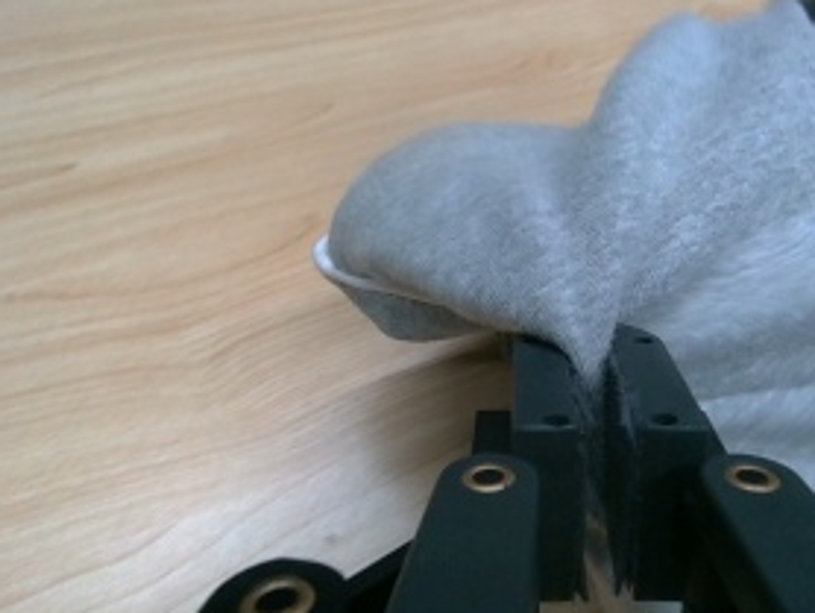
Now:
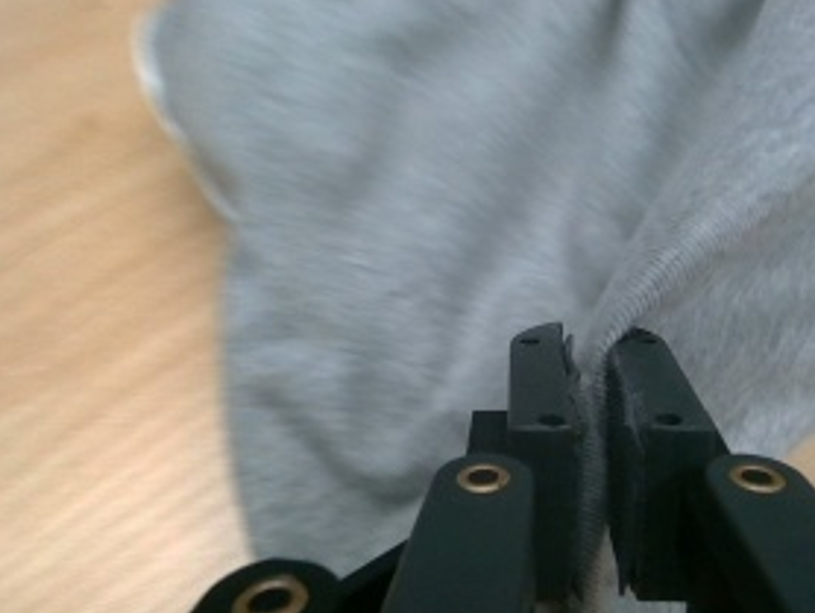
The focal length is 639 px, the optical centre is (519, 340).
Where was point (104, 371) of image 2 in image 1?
[310, 479]
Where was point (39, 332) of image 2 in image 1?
[253, 426]
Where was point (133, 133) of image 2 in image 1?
hidden
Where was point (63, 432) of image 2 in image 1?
[268, 536]
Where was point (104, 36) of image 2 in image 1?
[330, 137]
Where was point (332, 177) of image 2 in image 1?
hidden
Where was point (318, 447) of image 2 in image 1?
hidden
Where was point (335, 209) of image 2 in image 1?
hidden
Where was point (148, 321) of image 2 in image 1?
[354, 436]
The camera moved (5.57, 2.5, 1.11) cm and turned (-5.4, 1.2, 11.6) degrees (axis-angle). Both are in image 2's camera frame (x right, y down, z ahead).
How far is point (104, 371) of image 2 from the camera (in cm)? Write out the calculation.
Match in image 1: (310, 479)
Lens distortion: small
With the camera's turn undone = (310, 479) rotated by (5.4, -1.2, -11.6) degrees = (325, 458)
Disparity in x = 325 - 104 = 221 px
Pixels from centre = 325 - 519 = -194 px
Depth = (focal length · move right - pixels from centre · move ahead) / disparity = (639 · 5.57 - (-194) · 1.11) / 221 = (3559.23 - (-215.34)) / 221 = 3774.57 / 221 = 17.1 cm
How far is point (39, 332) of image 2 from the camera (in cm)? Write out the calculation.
Match in image 1: (253, 426)
Lens distortion: small
With the camera's turn undone = (253, 426) rotated by (5.4, -1.2, -11.6) degrees = (257, 419)
Disparity in x = 257 - 39 = 218 px
Pixels from centre = 257 - 519 = -262 px
Depth = (focal length · move right - pixels from centre · move ahead) / disparity = (639 · 5.57 - (-262) · 1.11) / 218 = (3559.23 - (-290.82)) / 218 = 3850.05 / 218 = 17.7 cm
